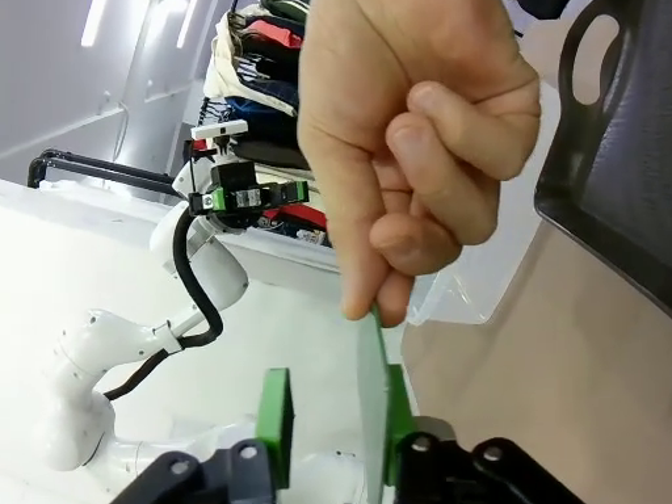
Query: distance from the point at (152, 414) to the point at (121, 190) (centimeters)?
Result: ~105.8 cm
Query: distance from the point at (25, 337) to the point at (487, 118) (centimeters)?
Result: ~228.4 cm
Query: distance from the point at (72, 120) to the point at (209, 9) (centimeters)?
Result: ~328.0 cm
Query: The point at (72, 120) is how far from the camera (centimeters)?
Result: ~284.0 cm
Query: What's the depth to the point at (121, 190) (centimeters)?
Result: ~208.5 cm
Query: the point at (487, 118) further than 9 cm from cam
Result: yes
